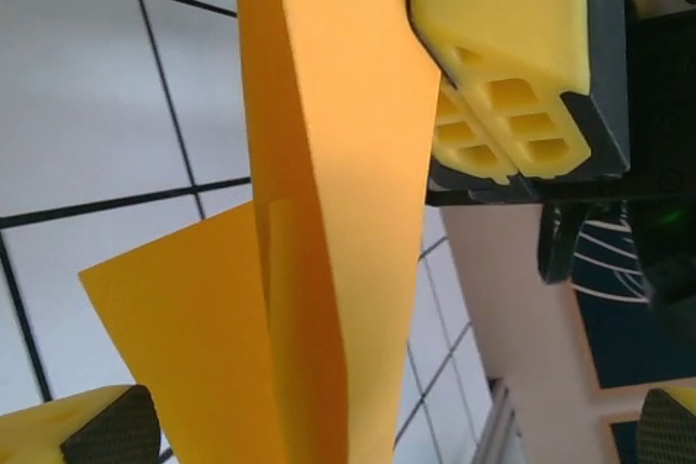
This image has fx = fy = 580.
viewer distance to the orange-yellow paper at [342, 79] - 9 cm
TCP lateral offset to the orange-yellow paper at [342, 79] - 1 cm left
